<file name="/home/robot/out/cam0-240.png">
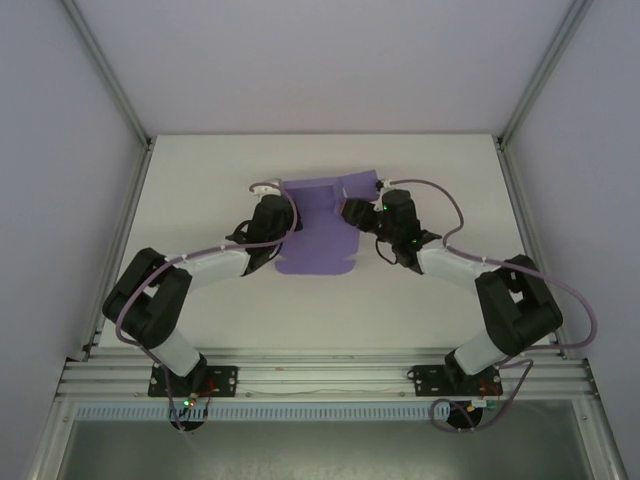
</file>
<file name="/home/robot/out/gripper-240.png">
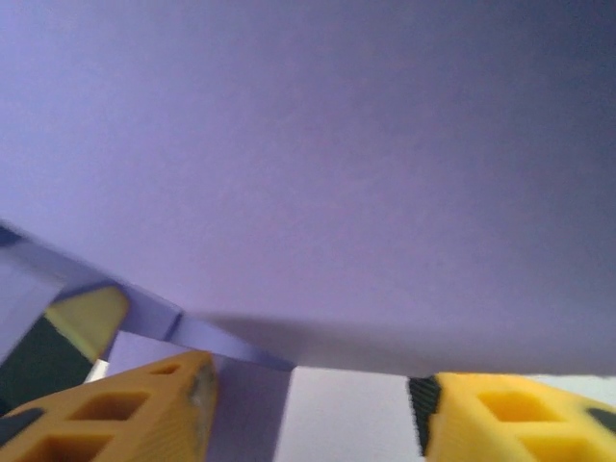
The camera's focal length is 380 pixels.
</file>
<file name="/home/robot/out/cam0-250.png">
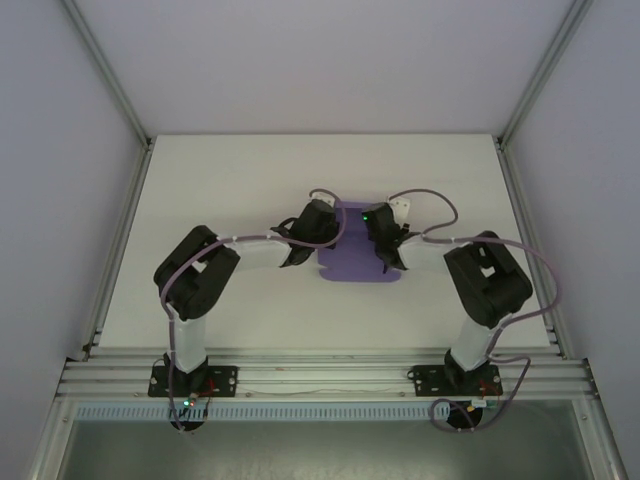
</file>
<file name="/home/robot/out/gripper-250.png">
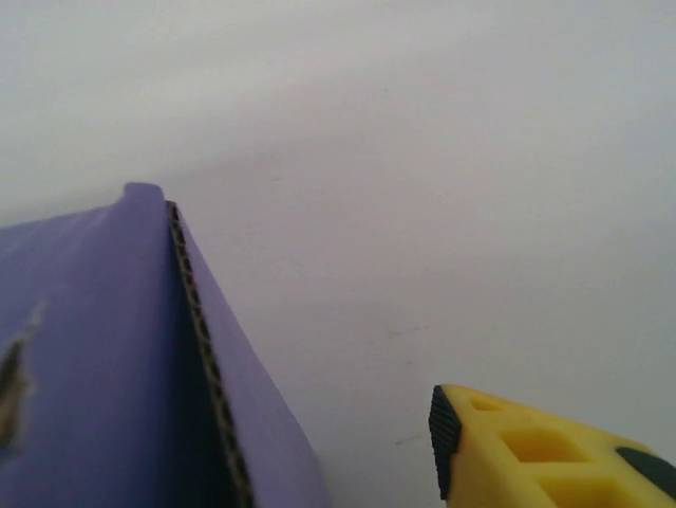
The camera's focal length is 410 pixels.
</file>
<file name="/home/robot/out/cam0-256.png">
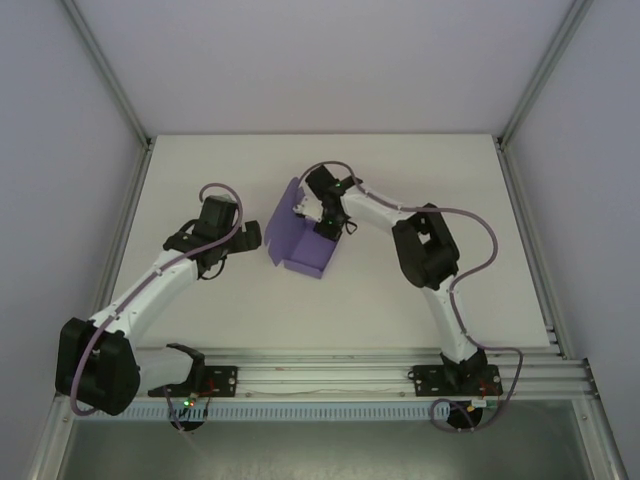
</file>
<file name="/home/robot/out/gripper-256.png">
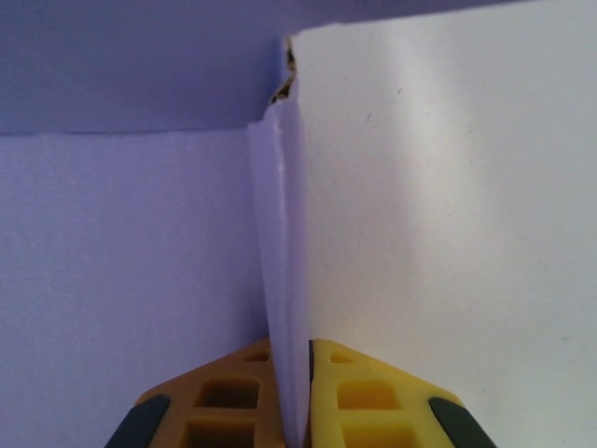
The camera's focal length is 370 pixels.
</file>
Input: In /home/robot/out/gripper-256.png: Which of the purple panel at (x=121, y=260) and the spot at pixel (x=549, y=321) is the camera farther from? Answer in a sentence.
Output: Of the purple panel at (x=121, y=260) and the spot at pixel (x=549, y=321), the one sitting further away is the spot at pixel (x=549, y=321).
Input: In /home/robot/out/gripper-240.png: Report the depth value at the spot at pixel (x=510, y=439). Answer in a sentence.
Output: The spot at pixel (x=510, y=439) is at a depth of 5.6 centimetres.
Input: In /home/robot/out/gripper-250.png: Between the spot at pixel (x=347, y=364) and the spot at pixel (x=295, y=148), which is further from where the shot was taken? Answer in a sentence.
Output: Between the spot at pixel (x=295, y=148) and the spot at pixel (x=347, y=364), the more distant from the lens is the spot at pixel (x=295, y=148).
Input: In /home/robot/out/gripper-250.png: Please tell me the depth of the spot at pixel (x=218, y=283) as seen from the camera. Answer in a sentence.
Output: Relative to the camera, the spot at pixel (x=218, y=283) sits at a depth of 15.0 centimetres.
